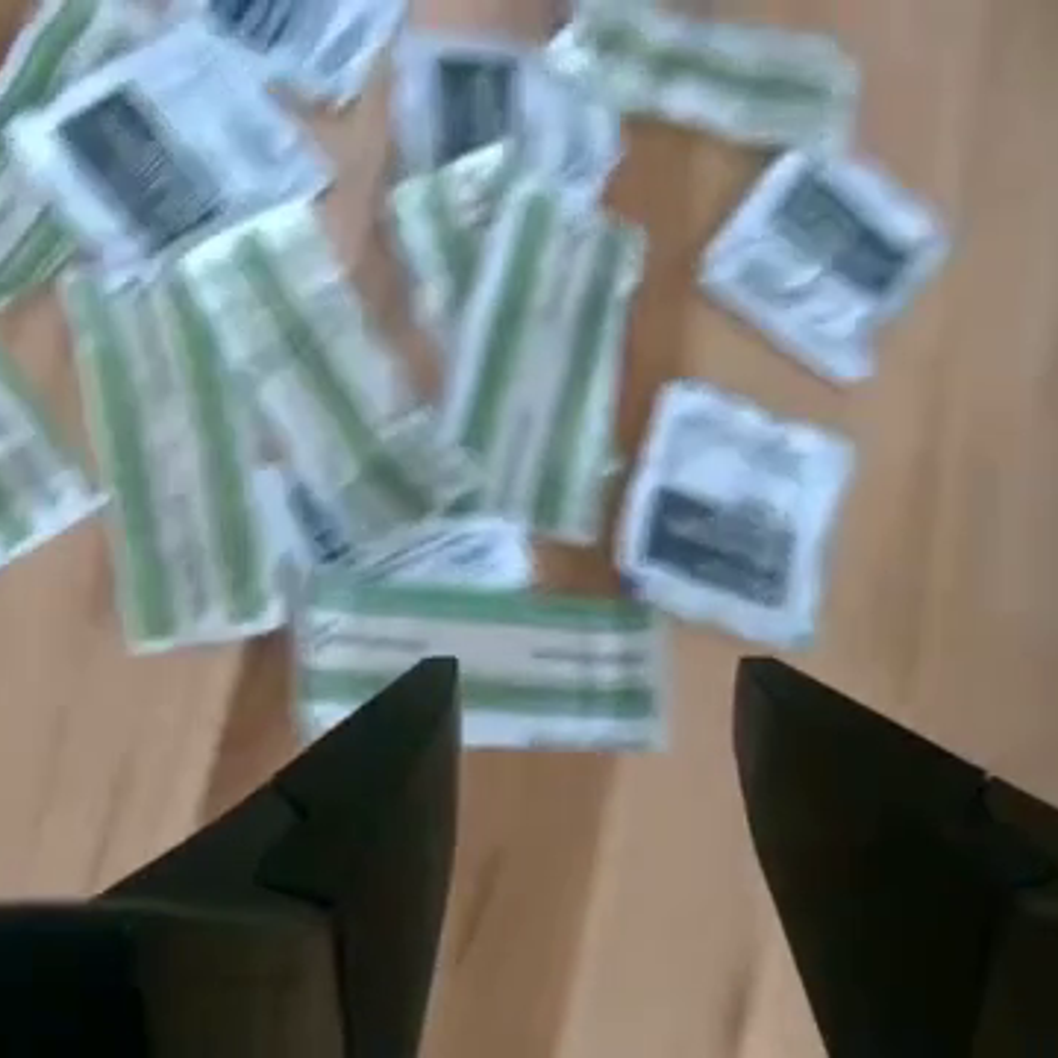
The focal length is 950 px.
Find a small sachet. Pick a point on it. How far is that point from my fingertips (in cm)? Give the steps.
Where the fingertips would meet: pixel (610, 692), depth ≈ 10.9 cm
Small sachet: pixel (742, 483), depth ≈ 23.3 cm
Forward = object depth - fingertip depth = 23.3 - 10.9 = 12.4 cm
Right of the fingertips ≈ 4.4 cm
Down from the fingertips ≈ -3.0 cm
Total distance = √(forward² + right² + down²) = √(12.4² + 4.4² + (-3.0)²) = 13.5 cm
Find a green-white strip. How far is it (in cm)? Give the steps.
Position in the image: (171, 424)
Edge pixels: (144, 282), (210, 638)
Size in pixels = √((210 - 144)² + (638 - 282)²) = 362 px
Real size ≈ 8.1 cm
Distance from the camera = focal length × real size / size in pixels = 950 × 8.1 / 362 = 21.3 cm
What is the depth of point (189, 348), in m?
0.212
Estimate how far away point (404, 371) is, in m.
0.221
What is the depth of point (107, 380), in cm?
20.8
